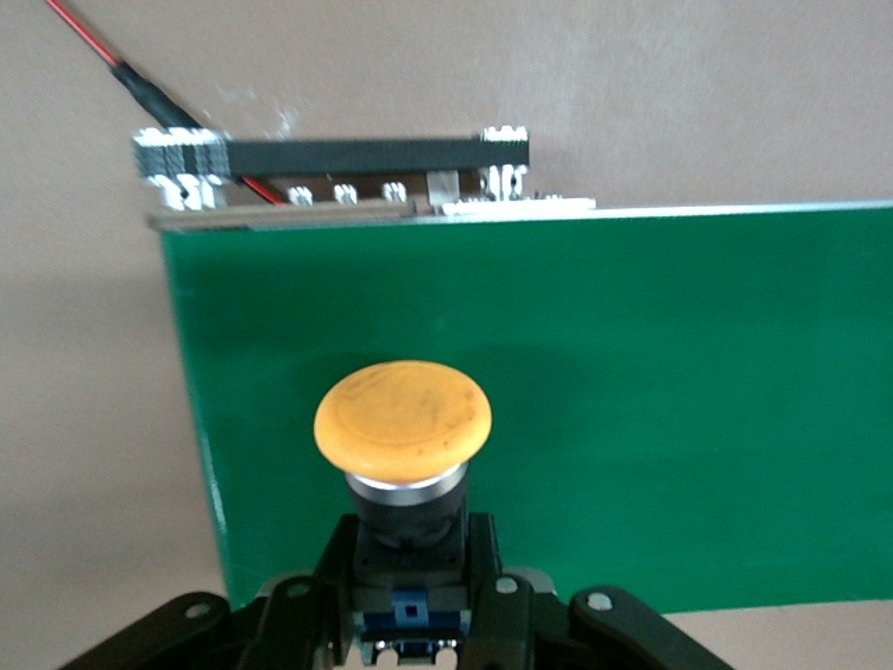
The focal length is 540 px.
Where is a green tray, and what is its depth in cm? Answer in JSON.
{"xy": [684, 366], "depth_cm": 17.7}
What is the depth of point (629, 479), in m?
0.19
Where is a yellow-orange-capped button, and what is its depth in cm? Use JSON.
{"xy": [398, 422], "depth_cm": 12.2}
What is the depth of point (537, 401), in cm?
17.8
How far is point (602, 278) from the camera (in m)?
0.17
